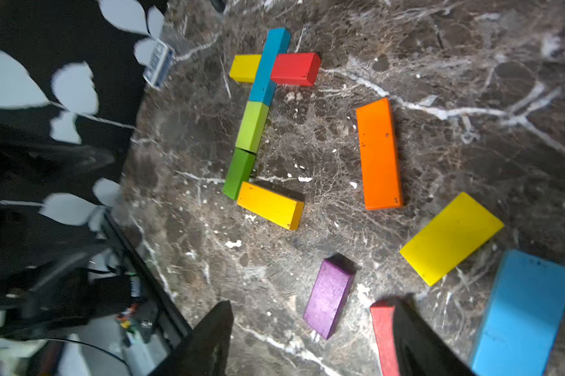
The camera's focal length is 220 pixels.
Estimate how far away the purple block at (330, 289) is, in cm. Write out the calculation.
Actual size ≈ 5.8 cm
Opposite edges: (316, 330), (339, 267)
Size in the image = √((339 − 316)² + (330 − 267)²) = 67 px
Depth = focal length × actual size ÷ size in the image = 220 × 5.8 ÷ 67 = 19.0 cm
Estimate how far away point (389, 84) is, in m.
0.20
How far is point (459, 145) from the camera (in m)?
0.17
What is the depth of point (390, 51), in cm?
20.8
